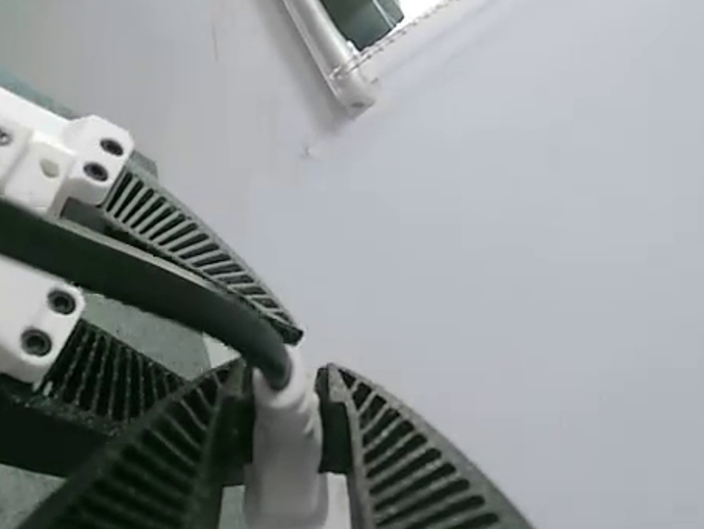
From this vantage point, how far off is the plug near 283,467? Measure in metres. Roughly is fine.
The camera is 0.11m from the plug near 283,467.
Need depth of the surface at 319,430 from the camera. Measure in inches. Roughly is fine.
5in or so.
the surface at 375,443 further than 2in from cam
yep
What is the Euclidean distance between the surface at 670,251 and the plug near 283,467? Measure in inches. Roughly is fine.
About 19in.
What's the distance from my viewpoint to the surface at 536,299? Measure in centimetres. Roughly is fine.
Around 55cm.
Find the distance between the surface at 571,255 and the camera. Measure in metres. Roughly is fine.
0.55m or so.
